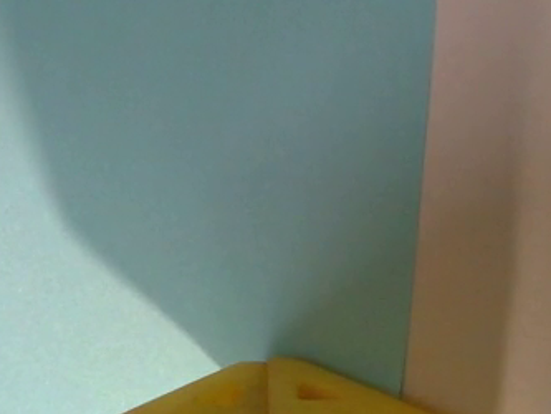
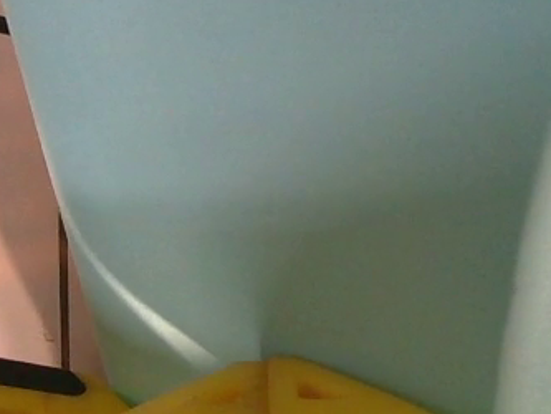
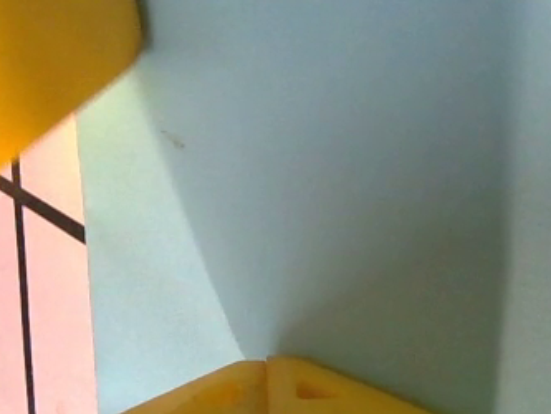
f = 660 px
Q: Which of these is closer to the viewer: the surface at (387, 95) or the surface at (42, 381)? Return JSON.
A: {"value": "surface at (387, 95)"}
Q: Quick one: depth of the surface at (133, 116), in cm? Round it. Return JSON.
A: {"value_cm": 11}
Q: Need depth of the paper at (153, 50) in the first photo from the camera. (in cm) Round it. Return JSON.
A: {"value_cm": 10}
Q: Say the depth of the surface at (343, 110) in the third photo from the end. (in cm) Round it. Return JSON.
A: {"value_cm": 7}
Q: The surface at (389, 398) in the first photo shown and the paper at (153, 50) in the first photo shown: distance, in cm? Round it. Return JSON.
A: {"value_cm": 6}
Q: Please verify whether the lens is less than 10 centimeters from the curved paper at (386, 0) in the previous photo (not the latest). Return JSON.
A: {"value": true}
